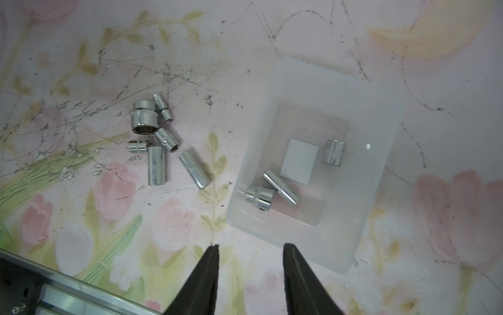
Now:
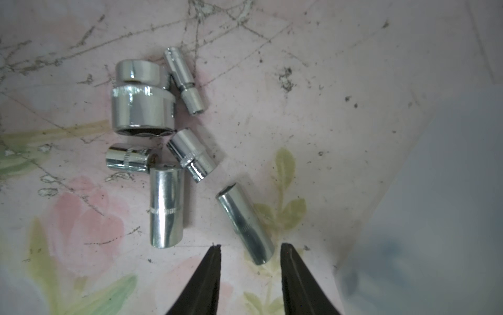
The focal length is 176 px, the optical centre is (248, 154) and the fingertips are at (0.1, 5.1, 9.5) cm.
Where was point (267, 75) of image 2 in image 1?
[200, 99]
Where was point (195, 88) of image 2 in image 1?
[167, 109]
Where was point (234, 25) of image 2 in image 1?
[184, 81]
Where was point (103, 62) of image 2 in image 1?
[126, 105]
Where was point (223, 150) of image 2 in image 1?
[183, 137]
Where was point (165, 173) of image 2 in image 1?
[154, 147]
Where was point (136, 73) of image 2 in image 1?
[140, 104]
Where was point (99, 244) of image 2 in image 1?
[122, 198]
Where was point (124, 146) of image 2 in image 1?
[135, 140]
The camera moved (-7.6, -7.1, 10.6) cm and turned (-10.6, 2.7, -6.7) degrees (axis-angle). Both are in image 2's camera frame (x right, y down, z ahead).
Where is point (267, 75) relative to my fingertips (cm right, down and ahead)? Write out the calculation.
Match in image 1: (200, 99)
Lens distortion: small
With the camera's turn undone = (200, 99) rotated by (10.6, -2.7, 6.7) degrees = (196, 53)
Disparity in x = 196 - 267 = -71 px
Pixels from centre = 196 - 248 = -52 px
Depth = (focal length × move right - pixels from centre × move ahead) / disparity = (176 × (-7.6) - (-52) × 10.6) / (-71) = (-1337.6 - (-551.2)) / (-71) = -786.4 / (-71) = 11.1 cm
Right of the camera ≈ 1.2 cm
Down from the camera ≈ -4.6 cm
Offset = (right, down, depth) - fingertips = (1.2, -4.6, 11.1) - (0.1, 5.1, 9.5) = (1.1, -9.7, 1.6) cm
Would closing now pinch that exact spot? no
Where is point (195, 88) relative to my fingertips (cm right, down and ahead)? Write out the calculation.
Match in image 1: (167, 109)
Lens distortion: small
With the camera's turn undone = (167, 109) rotated by (10.6, -2.7, 6.7) degrees = (159, 60)
Disparity in x = 159 - 195 = -36 px
Pixels from centre = 159 - 248 = -89 px
Depth = (focal length × move right - pixels from centre × move ahead) / disparity = (176 × (-7.6) - (-89) × 10.6) / (-36) = (-1337.6 - (-943.4)) / (-36) = -394.2 / (-36) = 10.9 cm
Right of the camera ≈ -3.3 cm
Down from the camera ≈ -3.8 cm
Offset = (right, down, depth) - fingertips = (-3.3, -3.8, 10.9) - (0.1, 5.1, 9.5) = (-3.4, -8.9, 1.4) cm
Would closing now pinch that exact spot? no
